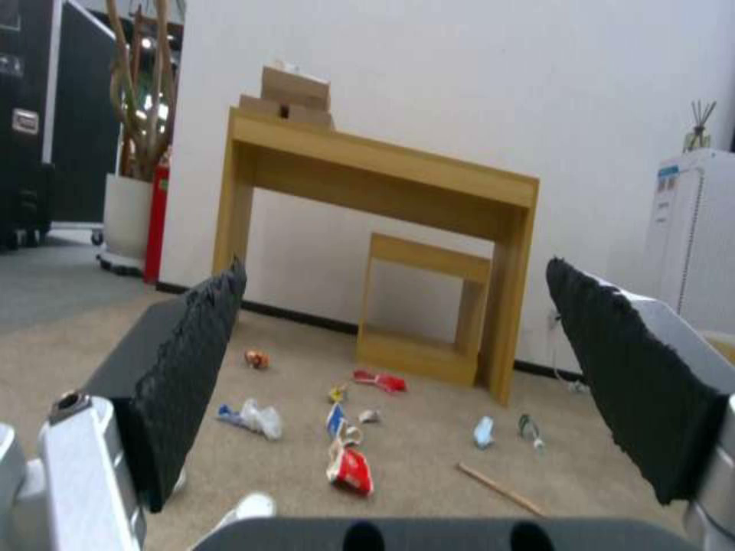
Is pixel <55, 149> located more distant from the camera compared to pixel <710, 206>? (Y/N)
=> Y
Looking at this photo, what's the depth of pixel <282, 283>?
=> 2.20 m
What depth does the camera see pixel <40, 402> at?
=> 0.94 m
More than 1 m between the camera and pixel <615, 85>? (Y/N)
=> Y
For this image, determine the depth of pixel <75, 281>.
=> 2.00 m
Range to pixel <137, 207>?
=> 2.33 m
Can you estimate how far pixel <55, 149> is from pixel <137, 207>?
=> 0.76 m
